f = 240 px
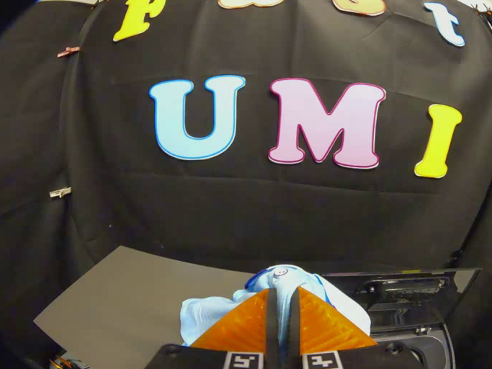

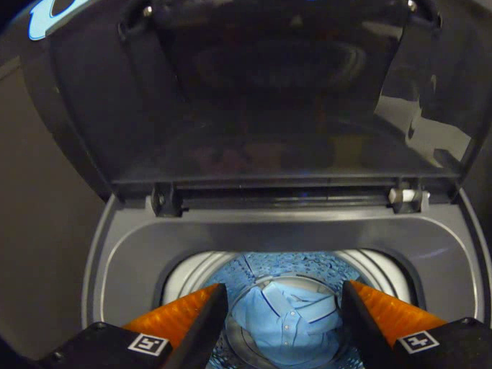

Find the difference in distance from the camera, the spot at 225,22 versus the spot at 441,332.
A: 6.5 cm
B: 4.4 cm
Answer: A
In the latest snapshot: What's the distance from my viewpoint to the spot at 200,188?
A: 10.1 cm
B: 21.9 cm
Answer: B
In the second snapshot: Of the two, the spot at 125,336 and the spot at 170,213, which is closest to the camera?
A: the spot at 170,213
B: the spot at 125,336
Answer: B
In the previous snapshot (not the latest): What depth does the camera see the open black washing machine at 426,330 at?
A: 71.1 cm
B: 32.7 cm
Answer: B
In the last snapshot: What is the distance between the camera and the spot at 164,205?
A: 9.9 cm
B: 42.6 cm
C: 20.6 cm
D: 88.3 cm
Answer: C
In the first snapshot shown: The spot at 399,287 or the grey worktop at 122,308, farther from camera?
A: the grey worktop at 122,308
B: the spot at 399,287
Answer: A
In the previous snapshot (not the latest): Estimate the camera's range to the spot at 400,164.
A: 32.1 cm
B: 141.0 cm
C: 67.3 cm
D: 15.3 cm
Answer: C
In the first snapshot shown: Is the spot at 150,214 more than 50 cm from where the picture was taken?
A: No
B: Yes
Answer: B
